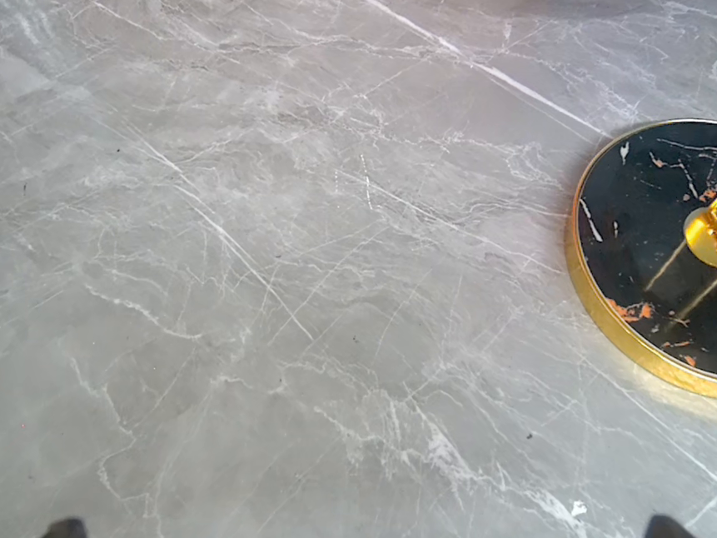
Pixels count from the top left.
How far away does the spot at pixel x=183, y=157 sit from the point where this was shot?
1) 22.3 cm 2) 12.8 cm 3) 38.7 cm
3)
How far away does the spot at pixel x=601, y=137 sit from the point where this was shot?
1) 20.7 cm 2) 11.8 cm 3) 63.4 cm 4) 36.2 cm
4)
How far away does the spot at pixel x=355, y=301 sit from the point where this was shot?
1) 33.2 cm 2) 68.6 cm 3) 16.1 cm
1)
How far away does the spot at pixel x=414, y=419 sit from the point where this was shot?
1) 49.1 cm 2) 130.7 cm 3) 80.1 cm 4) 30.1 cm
4)
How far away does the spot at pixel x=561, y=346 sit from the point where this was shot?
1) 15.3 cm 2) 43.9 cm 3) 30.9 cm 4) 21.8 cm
3)
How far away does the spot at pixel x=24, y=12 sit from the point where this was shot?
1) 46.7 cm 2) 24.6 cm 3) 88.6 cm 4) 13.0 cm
1)
